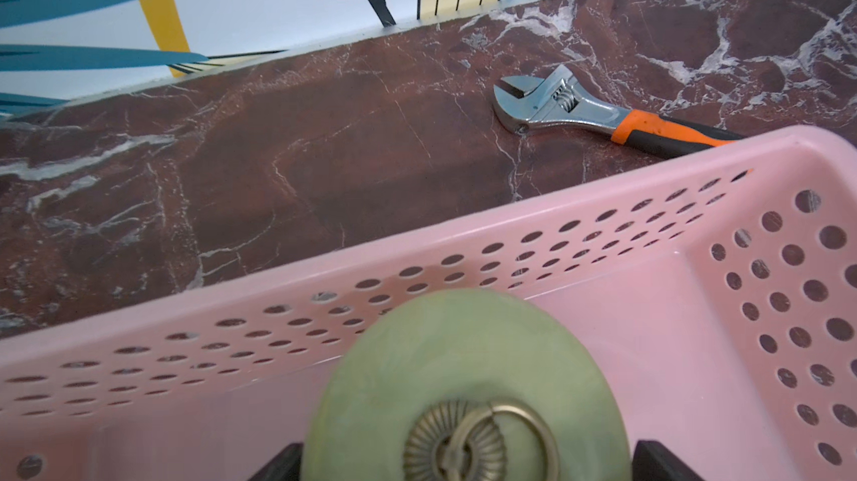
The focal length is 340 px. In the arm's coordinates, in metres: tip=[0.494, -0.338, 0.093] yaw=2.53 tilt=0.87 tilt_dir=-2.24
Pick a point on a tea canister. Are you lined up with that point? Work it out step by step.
Tea canister: pixel (461, 378)
Spot straight below the gripper: (472, 455)
Error right in the picture: about -0.005 m
Error up in the picture: about 0.017 m
Picture right, in the arm's axes = (cos(yaw), sin(yaw)) = (cos(2.53), sin(2.53)) = (-0.819, 0.574)
Picture up, in the arm's axes = (-sin(yaw), cos(yaw)) = (-0.574, -0.819)
Move = error right * picture right + error up * picture up = -0.005 * (-0.819, 0.574) + 0.017 * (-0.574, -0.819) = (-0.006, -0.017) m
Goal = tip + move = (0.494, -0.338) + (-0.006, -0.017) = (0.488, -0.355) m
Length of the move = sqrt((-0.006)^2 + (-0.017)^2) = 0.018 m
Lined up (within 0.02 m)? 0.018 < 0.02, so yes
